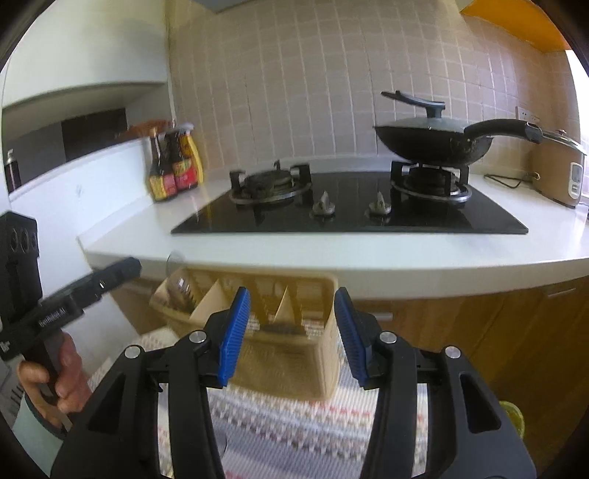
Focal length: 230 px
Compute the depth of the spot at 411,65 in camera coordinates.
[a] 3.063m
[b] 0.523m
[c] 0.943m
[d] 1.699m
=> b
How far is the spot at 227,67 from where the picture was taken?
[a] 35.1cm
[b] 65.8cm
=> b
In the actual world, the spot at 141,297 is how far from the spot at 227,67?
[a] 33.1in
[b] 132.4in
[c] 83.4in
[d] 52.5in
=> a
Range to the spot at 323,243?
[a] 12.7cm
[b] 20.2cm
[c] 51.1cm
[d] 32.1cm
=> d
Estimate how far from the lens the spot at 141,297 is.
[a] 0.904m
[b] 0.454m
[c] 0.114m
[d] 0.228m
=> b
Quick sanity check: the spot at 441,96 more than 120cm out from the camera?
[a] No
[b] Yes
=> a
